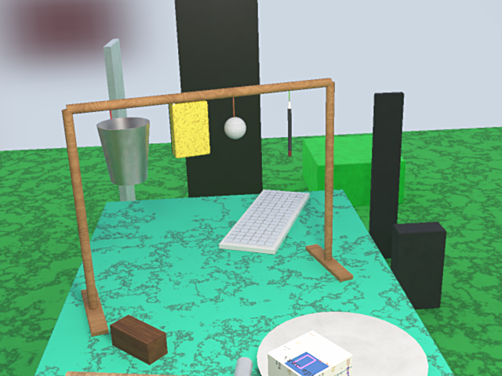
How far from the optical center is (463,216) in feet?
12.305

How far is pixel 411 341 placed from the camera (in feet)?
3.333

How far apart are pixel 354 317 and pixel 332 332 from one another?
5.4cm

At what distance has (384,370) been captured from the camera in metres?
0.962

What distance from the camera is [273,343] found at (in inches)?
40.36

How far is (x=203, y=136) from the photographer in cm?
112.1

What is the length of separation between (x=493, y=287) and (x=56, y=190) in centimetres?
296.4

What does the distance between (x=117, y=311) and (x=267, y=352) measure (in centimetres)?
32.0

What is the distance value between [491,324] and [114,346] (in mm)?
2058

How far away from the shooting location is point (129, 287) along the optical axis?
1246 mm

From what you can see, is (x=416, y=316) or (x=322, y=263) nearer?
(x=416, y=316)

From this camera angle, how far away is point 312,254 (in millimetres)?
1343

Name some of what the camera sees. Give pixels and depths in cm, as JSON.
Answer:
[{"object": "ball", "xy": [234, 128], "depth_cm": 111.9}, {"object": "sponge", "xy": [189, 128], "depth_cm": 110.7}]

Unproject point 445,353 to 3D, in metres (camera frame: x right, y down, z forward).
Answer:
(0.775, 0.660, 2.468)

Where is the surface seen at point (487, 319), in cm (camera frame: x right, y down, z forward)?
(102.3, 57.2, 268.5)

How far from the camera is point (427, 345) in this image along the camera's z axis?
1.027 metres

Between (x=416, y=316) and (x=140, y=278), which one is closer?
(x=416, y=316)

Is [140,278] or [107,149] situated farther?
[140,278]
